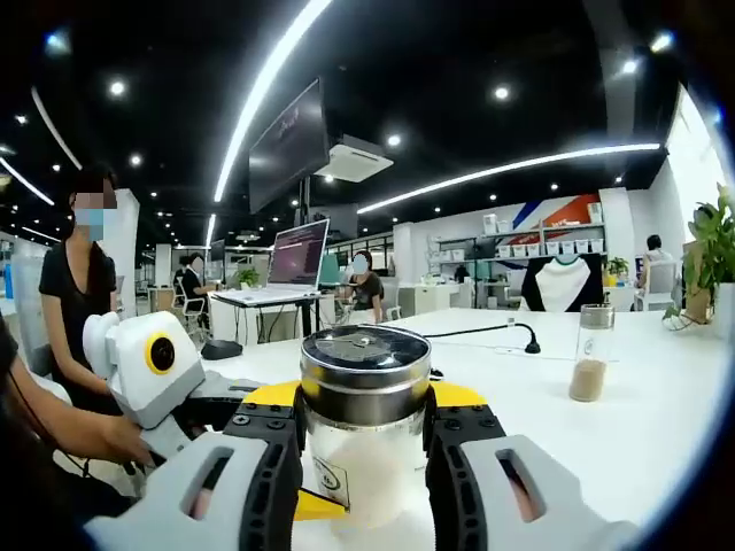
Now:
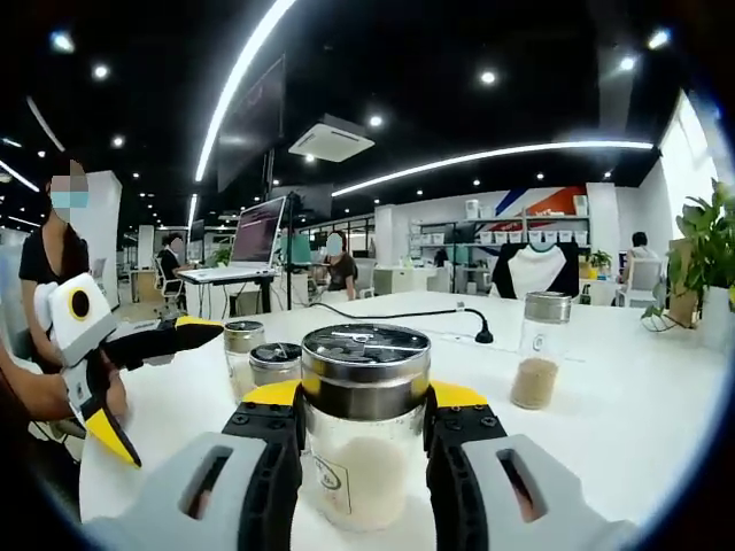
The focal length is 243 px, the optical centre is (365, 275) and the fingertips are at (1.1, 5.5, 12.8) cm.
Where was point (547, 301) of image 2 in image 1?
[598, 311]
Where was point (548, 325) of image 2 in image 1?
[598, 331]
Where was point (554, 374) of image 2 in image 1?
[603, 372]
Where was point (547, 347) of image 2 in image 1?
[596, 350]
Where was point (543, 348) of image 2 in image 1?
[593, 351]
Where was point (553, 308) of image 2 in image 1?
[603, 317]
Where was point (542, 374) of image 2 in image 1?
[595, 373]
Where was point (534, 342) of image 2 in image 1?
[585, 347]
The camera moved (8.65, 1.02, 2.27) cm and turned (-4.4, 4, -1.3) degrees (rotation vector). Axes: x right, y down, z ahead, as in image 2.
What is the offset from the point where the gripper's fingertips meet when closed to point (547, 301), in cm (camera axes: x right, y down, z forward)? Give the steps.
In image 1: (598, 311)
Lens distortion: too large to triangulate
Depth by eye ≈ 18.0 cm
Right of the camera ≈ 17.1 cm
Down from the camera ≈ 2.4 cm
Offset = (right, down, depth) - fingertips = (17.1, 2.4, 18.0) - (1.1, 5.5, 12.8) = (16.0, -3.1, 5.2) cm
Between the fingers? no
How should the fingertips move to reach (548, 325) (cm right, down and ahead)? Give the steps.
In image 1: (598, 331)
Lens distortion: too large to triangulate
Depth by eye ≈ 17.8 cm
Right of the camera ≈ 17.3 cm
Down from the camera ≈ 4.8 cm
Offset = (right, down, depth) - fingertips = (17.3, 4.8, 17.8) - (1.1, 5.5, 12.8) = (16.2, -0.7, 5.0) cm
Between the fingers? no
